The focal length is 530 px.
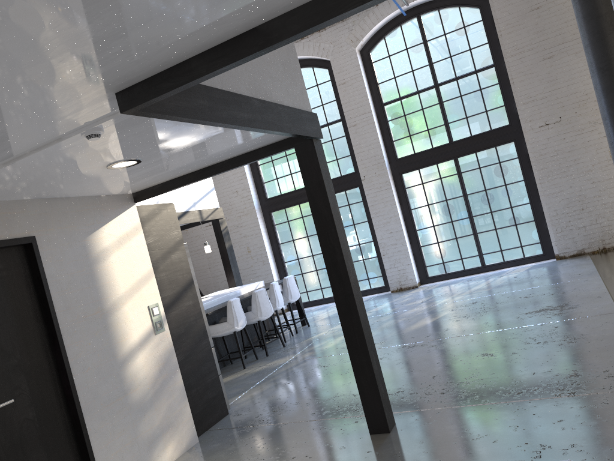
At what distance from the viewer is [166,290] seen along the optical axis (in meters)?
4.93

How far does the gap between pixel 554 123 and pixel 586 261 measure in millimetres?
2371

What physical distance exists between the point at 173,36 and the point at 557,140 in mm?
8643

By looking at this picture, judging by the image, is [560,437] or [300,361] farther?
[300,361]

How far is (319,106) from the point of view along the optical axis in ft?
35.9

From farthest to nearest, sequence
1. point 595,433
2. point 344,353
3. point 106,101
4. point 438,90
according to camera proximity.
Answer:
point 438,90 > point 344,353 > point 595,433 > point 106,101

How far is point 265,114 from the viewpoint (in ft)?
10.5

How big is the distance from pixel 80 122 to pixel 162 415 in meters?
2.87

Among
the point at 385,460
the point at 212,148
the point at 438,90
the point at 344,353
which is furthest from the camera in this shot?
the point at 438,90

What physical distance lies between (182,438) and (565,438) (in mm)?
3019

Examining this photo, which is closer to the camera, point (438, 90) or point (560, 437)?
point (560, 437)

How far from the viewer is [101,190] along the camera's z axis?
4.18 meters

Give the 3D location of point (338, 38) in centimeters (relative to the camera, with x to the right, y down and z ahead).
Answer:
(61, -388, 1030)

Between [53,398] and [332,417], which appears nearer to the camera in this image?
[53,398]

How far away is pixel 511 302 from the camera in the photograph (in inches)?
272

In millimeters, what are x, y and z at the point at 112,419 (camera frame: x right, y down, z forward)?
(-1453, 1351, 3970)

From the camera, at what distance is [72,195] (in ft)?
13.3

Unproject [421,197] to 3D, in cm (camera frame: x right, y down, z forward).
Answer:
(222, -81, 1033)

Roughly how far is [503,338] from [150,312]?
11.4 ft

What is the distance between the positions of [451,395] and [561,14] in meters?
7.32

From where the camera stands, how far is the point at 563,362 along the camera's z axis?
432 centimetres

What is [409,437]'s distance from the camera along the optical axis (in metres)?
3.67

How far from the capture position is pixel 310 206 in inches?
153
